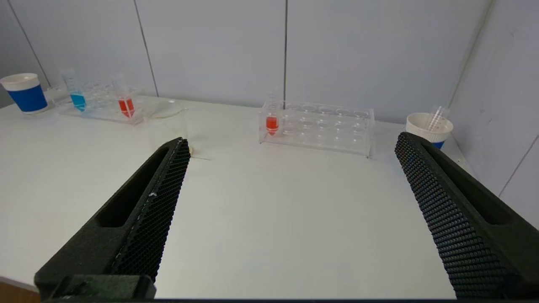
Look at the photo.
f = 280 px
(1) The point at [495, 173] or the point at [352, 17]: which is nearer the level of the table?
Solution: The point at [495, 173].
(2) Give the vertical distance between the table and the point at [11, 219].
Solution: 0.0 cm.
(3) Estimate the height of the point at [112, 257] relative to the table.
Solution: 26.8 cm.
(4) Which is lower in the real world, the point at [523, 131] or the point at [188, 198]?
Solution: The point at [188, 198].
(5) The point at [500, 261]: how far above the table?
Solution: 26.8 cm.
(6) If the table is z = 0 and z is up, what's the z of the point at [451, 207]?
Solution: 26.5 cm.
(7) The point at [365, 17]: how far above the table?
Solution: 23.2 cm.
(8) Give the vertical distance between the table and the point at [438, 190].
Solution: 26.5 cm.
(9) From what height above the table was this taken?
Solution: 32.9 cm.
